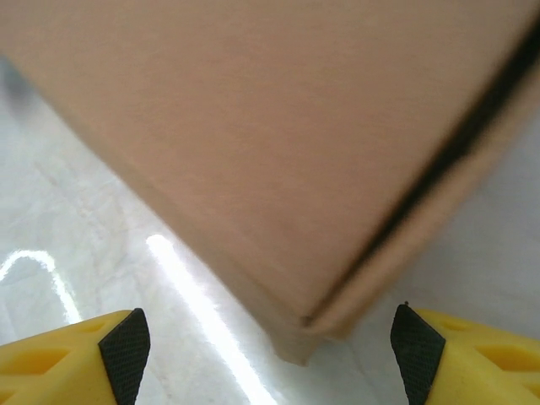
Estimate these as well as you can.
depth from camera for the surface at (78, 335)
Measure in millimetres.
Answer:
76 millimetres
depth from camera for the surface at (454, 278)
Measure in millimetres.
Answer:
108 millimetres
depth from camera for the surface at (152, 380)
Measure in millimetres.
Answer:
144 millimetres
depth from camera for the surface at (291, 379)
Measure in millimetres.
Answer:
122 millimetres
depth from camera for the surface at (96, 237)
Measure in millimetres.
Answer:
172 millimetres
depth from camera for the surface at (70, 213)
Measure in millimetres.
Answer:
183 millimetres
